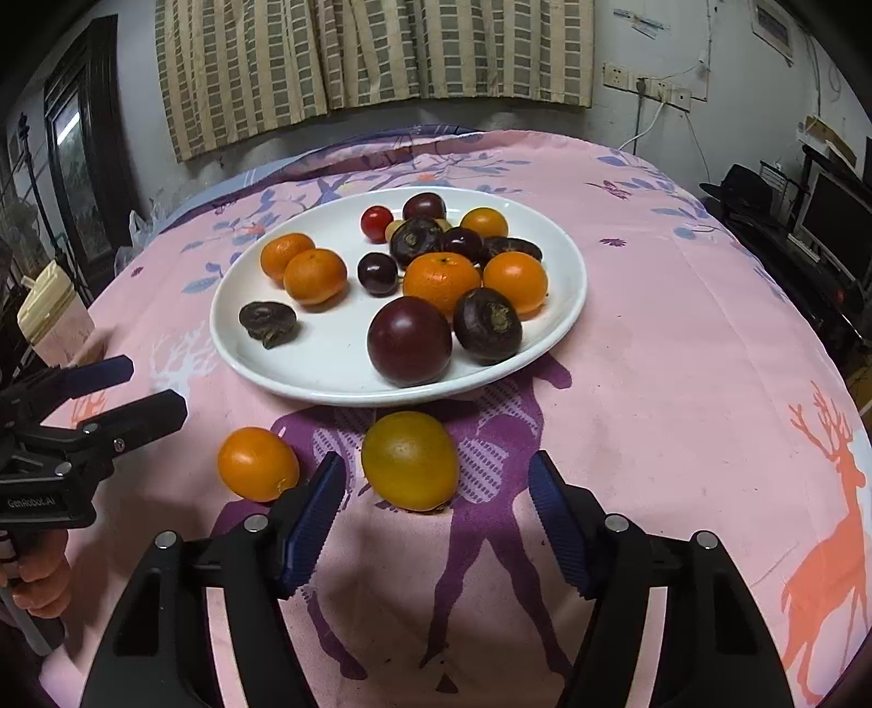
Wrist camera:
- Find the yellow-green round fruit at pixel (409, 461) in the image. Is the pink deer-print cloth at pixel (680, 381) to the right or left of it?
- Right
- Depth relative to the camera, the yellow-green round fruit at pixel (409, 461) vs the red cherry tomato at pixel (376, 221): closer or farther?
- Closer
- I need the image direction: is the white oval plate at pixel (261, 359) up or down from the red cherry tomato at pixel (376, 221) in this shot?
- Down
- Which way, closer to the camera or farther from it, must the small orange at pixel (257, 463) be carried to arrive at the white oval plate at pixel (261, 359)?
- Farther
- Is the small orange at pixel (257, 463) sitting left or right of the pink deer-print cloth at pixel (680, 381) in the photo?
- Left
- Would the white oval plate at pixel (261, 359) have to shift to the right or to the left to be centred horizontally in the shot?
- Right
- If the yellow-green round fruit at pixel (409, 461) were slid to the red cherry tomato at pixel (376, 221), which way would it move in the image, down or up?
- Up
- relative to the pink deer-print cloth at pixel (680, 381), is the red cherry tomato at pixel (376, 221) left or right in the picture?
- Left
